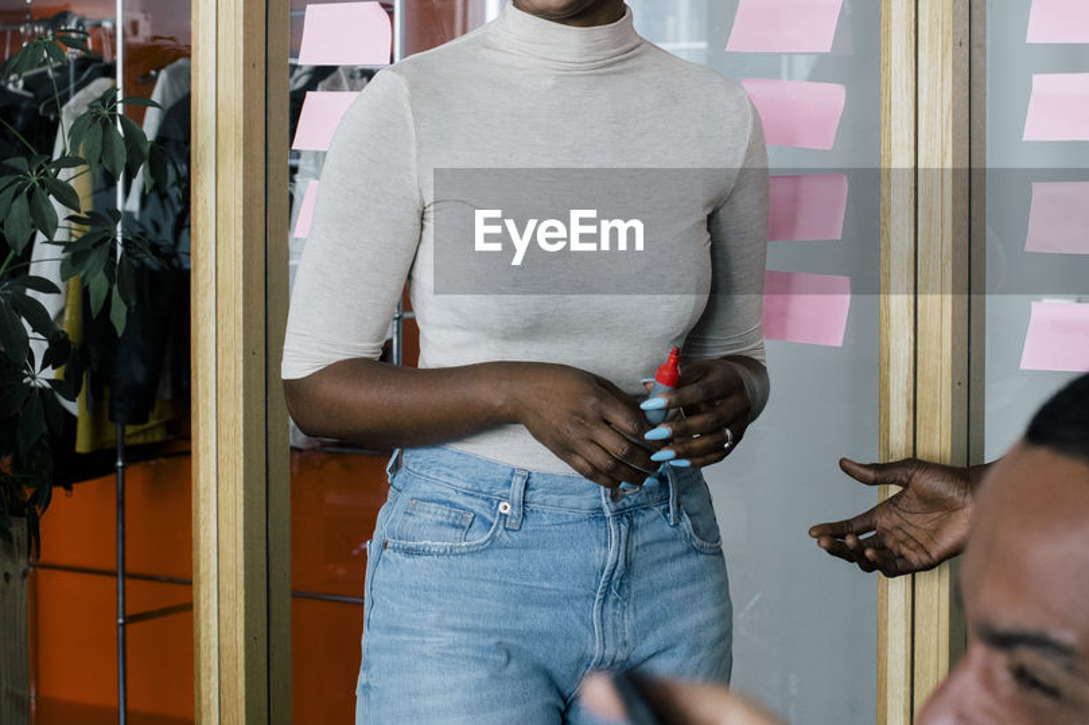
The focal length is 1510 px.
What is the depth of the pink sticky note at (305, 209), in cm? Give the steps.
Opposite edges: (315, 180), (298, 239)
True span ≈ 10.0 cm
Span in the image = √((315 − 298)² + (239 − 180)²) = 61 px
Depth = focal length × true span ÷ span in the image = 1510 × 10.0 ÷ 61 = 247.5 cm
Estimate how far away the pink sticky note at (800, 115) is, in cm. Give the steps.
Opposite edges: (743, 87), (845, 96)
True span ≈ 14.7 cm
Span in the image = √((845 − 743)² + (96 − 87)²) = 102 px
Depth = focal length × true span ÷ span in the image = 1510 × 14.7 ÷ 102 = 217.6 cm
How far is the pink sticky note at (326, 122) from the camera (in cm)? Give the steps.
Opposite edges: (292, 147), (359, 93)
True span ≈ 13.9 cm
Span in the image = √((359 − 292)² + (147 − 93)²) = 86 px
Depth = focal length × true span ÷ span in the image = 1510 × 13.9 ÷ 86 = 244.1 cm
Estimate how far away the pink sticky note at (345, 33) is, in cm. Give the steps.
Opposite edges: (302, 33), (392, 33)
True span ≈ 14.6 cm
Span in the image = 392 − 302 = 90 px
Depth = focal length × true span ÷ span in the image = 1510 × 14.6 ÷ 90 = 245.0 cm
